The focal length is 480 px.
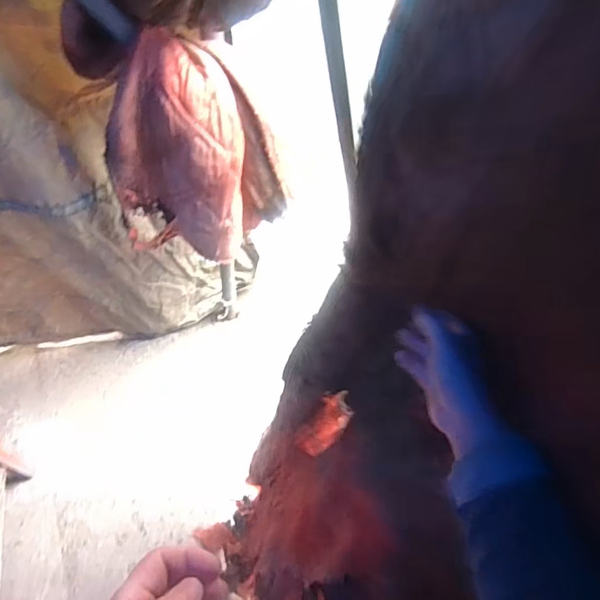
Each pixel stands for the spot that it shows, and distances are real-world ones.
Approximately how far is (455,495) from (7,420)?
4.925 ft

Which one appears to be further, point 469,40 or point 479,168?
point 479,168

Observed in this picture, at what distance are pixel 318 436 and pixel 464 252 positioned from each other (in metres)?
0.516

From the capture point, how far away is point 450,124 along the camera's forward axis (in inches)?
15.51

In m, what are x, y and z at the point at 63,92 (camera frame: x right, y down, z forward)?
(-0.542, -0.477, 1.091)

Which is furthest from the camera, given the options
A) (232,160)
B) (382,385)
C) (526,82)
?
(232,160)

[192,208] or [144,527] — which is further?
[144,527]

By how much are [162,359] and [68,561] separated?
669 millimetres

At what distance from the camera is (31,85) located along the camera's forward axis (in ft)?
3.451

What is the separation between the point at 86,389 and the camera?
1.601 meters

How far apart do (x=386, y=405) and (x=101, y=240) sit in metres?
0.875

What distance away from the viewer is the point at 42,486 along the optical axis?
1368 mm

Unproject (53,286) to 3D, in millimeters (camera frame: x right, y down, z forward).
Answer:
(-718, -40, 1387)

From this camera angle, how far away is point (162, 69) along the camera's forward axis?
895 mm

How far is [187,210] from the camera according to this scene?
112.4 centimetres

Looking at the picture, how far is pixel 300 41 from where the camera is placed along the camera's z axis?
1.330 m

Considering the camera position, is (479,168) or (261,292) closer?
(479,168)

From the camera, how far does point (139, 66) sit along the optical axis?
87.9 cm

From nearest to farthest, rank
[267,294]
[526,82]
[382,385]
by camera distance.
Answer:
[526,82]
[382,385]
[267,294]

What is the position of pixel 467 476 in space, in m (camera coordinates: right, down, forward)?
(0.147, 0.155, 0.424)

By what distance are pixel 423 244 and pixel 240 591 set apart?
3.760 ft

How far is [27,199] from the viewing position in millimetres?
1069

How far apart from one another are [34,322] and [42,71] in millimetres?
810
